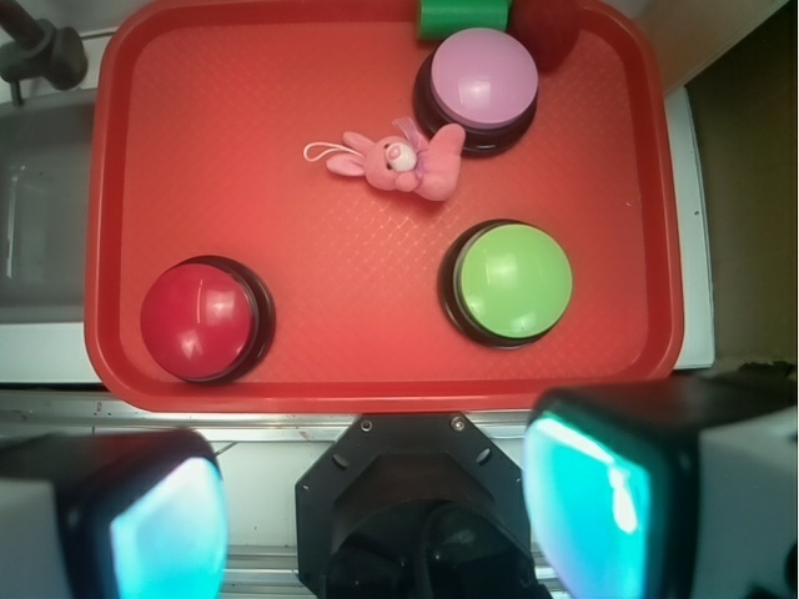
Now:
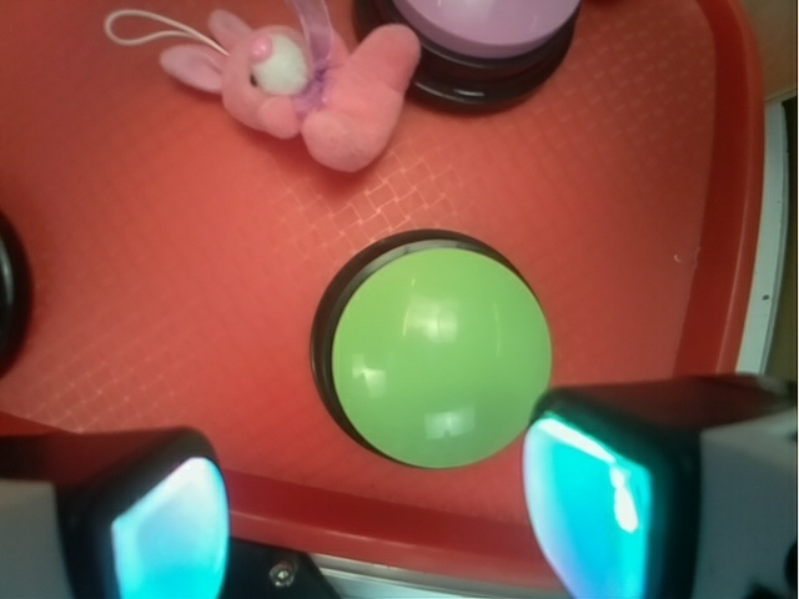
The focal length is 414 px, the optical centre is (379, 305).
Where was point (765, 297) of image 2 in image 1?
[696, 213]
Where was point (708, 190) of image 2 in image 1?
[638, 160]
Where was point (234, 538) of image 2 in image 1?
[424, 412]
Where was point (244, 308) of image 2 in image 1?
[397, 287]
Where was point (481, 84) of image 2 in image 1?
[494, 140]
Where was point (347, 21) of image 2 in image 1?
[414, 121]
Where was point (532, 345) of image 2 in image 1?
[558, 263]
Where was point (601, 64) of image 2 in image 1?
[556, 107]
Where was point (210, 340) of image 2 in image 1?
[382, 309]
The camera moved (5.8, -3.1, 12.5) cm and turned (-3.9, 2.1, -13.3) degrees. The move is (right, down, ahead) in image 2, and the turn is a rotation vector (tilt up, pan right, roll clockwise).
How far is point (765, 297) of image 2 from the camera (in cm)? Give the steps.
Match in image 1: (696, 213)
Lens distortion: too large to triangulate
Depth ≈ 17.9 cm
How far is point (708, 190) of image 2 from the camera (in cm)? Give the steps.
Match in image 1: (638, 160)
Lens distortion: too large to triangulate
Depth ≈ 17.1 cm
